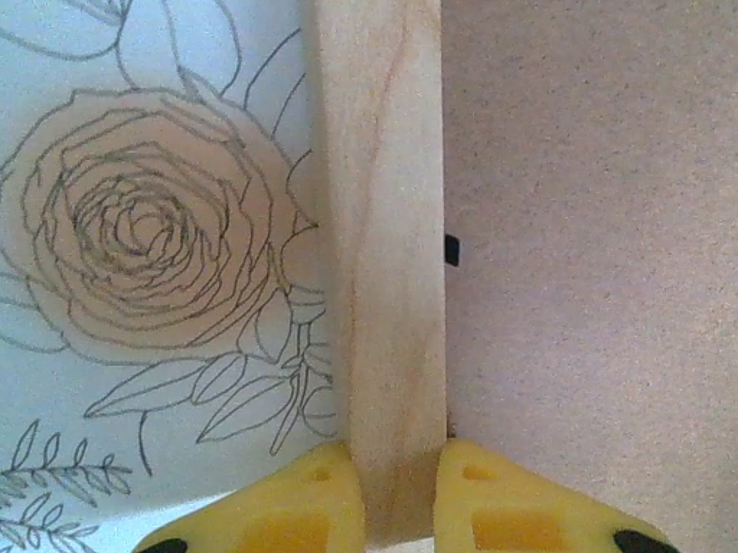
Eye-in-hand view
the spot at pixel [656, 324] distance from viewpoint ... 108 millimetres
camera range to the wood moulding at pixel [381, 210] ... 77 millimetres
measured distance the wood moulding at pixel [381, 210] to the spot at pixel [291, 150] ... 17 millimetres
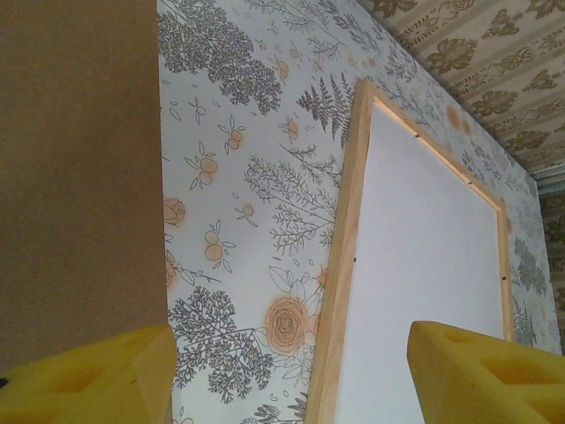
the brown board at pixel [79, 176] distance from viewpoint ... 189 millimetres
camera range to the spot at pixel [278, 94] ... 301 millimetres
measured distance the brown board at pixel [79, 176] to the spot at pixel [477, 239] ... 483 millimetres
